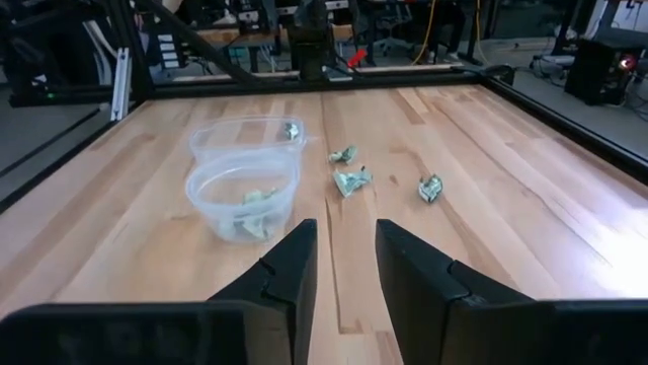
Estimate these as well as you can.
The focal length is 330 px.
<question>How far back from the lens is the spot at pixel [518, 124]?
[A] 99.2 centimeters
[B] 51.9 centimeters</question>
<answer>[B] 51.9 centimeters</answer>
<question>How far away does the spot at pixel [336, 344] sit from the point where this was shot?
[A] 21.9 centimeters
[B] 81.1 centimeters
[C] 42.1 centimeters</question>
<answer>[A] 21.9 centimeters</answer>
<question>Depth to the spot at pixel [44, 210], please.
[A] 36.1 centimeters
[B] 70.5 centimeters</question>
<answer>[A] 36.1 centimeters</answer>
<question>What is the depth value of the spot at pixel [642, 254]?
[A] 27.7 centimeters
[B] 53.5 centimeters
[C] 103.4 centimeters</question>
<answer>[A] 27.7 centimeters</answer>
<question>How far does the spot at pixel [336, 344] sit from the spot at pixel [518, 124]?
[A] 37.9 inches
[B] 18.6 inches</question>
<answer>[B] 18.6 inches</answer>
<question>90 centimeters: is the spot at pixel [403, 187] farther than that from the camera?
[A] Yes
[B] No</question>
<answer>[B] No</answer>
